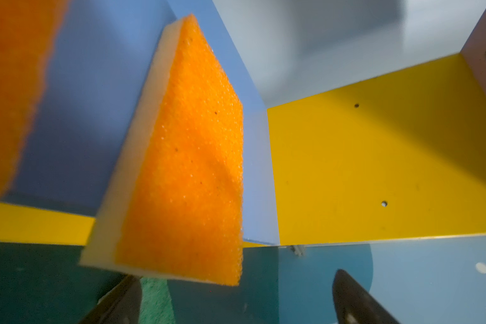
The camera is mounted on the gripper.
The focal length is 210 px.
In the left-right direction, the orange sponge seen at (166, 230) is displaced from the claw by 2.3 centimeters to the left.
